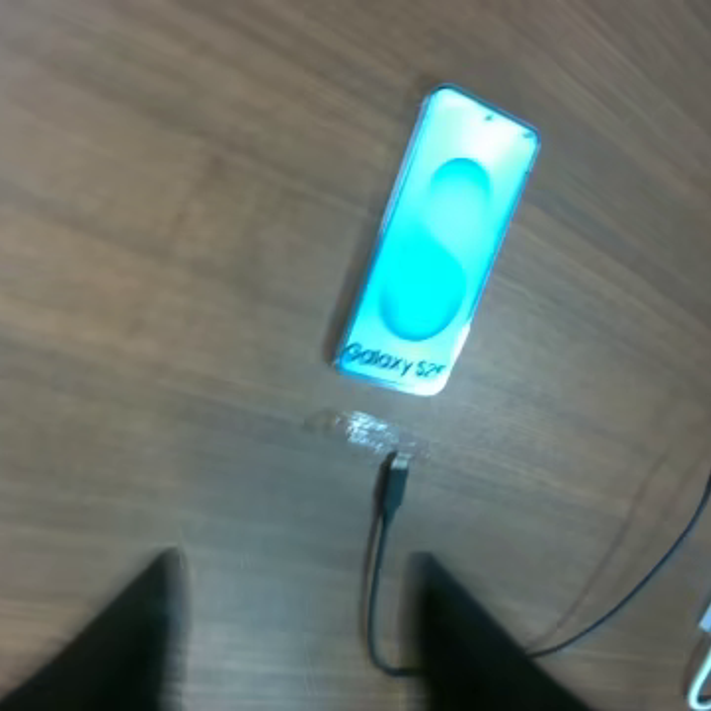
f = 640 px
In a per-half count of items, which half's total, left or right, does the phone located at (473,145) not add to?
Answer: left
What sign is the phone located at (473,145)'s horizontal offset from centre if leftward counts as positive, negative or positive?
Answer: negative
